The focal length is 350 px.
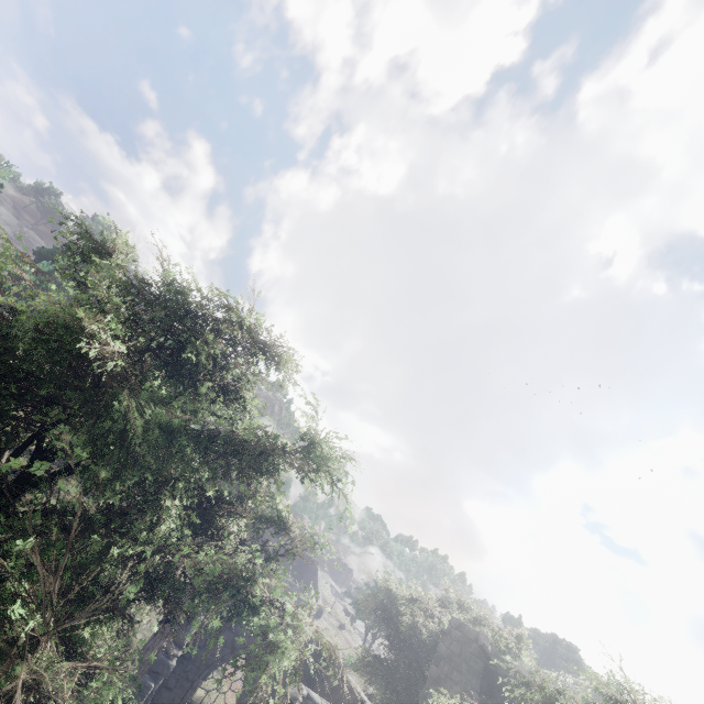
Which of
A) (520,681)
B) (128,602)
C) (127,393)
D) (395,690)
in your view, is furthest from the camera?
(395,690)

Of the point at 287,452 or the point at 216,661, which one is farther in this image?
the point at 216,661

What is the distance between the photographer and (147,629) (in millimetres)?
14984

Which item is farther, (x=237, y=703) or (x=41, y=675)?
(x=237, y=703)

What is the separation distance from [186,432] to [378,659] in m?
21.4

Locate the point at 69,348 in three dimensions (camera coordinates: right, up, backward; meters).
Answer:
(-2.65, 0.04, -3.30)

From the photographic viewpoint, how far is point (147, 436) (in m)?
3.95

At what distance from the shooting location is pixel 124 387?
3490mm

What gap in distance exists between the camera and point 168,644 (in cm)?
986

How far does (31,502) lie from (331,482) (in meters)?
3.98

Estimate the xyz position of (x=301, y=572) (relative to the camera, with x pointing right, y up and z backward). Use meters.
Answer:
(-7.02, -30.92, -49.34)

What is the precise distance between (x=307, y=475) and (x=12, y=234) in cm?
10352

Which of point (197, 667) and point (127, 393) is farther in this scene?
point (197, 667)

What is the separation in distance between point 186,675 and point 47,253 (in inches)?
1298

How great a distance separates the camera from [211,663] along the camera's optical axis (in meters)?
11.6

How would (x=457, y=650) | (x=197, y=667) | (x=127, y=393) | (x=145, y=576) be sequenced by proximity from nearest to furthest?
(x=127, y=393)
(x=145, y=576)
(x=197, y=667)
(x=457, y=650)

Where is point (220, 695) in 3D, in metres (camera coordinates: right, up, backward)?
(-5.66, -14.81, -15.16)

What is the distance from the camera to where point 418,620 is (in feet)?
55.4

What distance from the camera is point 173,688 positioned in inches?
434

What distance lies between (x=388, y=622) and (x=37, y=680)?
21606 millimetres

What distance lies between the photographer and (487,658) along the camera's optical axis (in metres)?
14.1

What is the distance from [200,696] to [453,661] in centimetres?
1014

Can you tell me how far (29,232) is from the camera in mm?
76750
